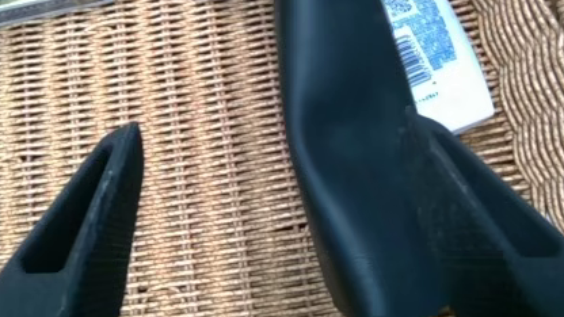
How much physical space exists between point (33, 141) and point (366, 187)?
18.6cm

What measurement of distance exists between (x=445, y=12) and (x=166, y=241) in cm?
18.7

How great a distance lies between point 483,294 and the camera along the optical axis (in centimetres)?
8.9

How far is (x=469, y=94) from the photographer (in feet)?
0.714

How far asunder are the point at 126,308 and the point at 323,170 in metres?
0.128

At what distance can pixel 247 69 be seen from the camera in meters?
0.255

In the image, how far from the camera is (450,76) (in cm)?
21.8

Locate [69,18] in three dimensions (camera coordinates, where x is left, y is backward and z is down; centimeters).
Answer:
(12.8, -25.0, -8.5)

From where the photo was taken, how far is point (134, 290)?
22.6 centimetres

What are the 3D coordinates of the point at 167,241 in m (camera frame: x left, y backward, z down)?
(0.062, -0.233, 0.045)

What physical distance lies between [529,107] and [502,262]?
0.172 meters

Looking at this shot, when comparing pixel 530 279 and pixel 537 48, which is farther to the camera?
pixel 537 48

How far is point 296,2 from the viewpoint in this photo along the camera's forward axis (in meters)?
0.201

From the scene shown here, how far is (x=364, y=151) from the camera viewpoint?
0.613 ft

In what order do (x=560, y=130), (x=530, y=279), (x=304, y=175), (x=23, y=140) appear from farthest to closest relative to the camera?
1. (x=23, y=140)
2. (x=560, y=130)
3. (x=304, y=175)
4. (x=530, y=279)

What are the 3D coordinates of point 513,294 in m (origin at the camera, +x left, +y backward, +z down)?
(-0.038, -0.078, 0.023)

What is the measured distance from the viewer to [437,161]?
10.4 centimetres

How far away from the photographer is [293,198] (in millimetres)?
242

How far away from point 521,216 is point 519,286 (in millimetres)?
18

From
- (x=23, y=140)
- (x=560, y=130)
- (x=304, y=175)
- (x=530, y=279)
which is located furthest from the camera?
(x=23, y=140)

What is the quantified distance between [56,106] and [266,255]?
0.147m

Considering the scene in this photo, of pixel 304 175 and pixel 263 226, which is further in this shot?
pixel 263 226
